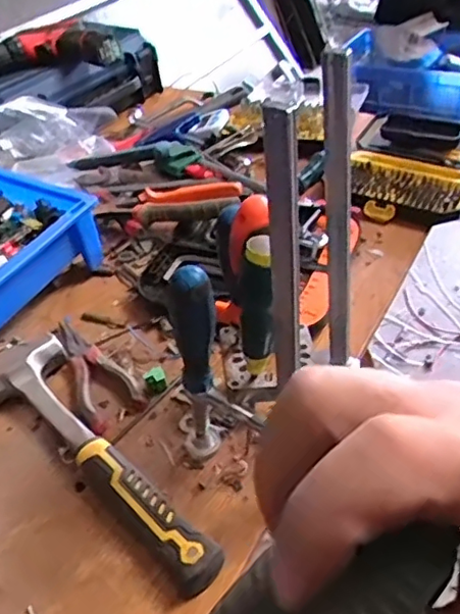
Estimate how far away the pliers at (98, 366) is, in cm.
58.8
